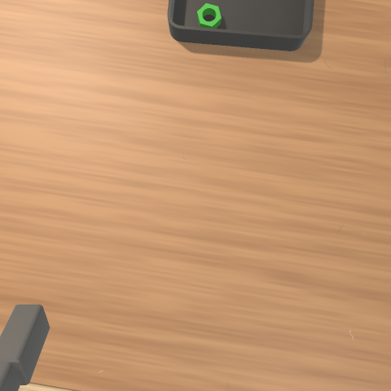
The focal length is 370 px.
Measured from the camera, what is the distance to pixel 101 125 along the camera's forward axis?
10.98 inches

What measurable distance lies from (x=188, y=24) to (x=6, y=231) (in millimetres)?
206

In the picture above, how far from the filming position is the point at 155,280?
0.886 feet

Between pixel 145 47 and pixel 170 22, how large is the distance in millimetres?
29

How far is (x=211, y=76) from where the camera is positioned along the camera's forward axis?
281mm

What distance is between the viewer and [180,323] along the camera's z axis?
26.8 centimetres

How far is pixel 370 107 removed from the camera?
278 mm

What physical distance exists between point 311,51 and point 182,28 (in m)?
0.10

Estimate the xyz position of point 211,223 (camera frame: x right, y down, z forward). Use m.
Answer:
(0.012, 0.021, 0.273)

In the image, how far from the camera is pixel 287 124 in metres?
0.28

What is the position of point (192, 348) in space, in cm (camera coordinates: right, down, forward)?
(-0.2, 11.0, 26.6)

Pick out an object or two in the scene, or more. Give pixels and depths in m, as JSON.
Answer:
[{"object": "nut", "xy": [208, 11], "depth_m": 0.277}]

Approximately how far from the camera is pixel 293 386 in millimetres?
264

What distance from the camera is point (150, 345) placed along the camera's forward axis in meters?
0.27

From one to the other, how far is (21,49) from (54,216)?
131 mm
